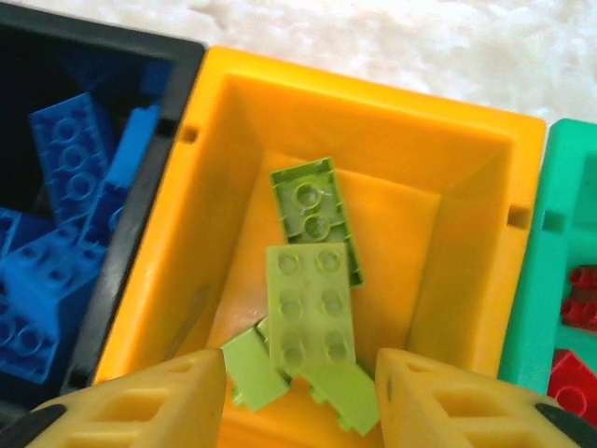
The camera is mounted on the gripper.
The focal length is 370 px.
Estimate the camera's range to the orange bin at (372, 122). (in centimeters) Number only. 13.3
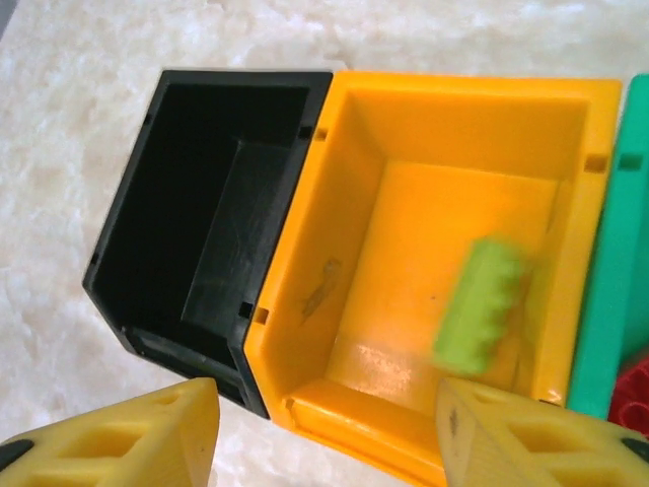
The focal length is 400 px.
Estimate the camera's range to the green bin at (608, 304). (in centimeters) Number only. 12.8
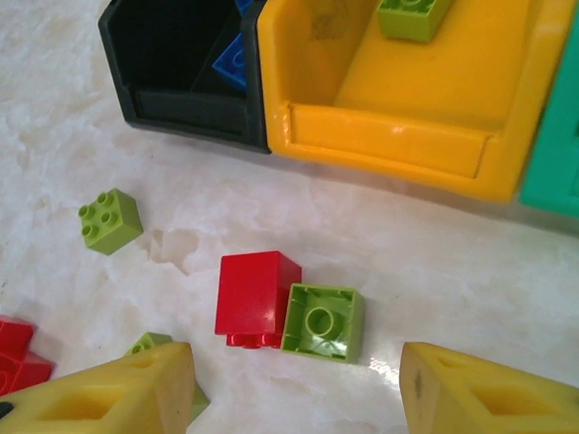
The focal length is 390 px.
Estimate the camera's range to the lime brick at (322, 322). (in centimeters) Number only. 18.4
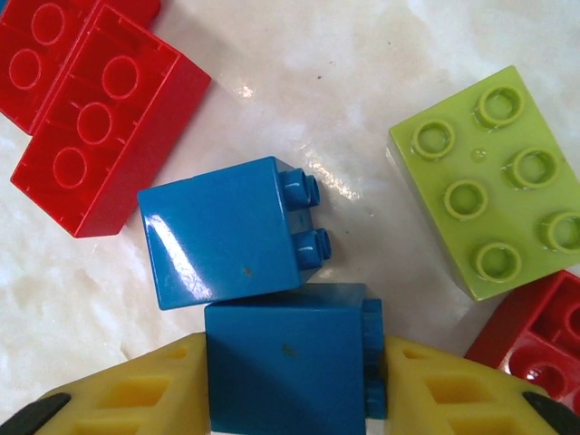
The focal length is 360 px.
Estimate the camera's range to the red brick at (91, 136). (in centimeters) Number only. 10.9
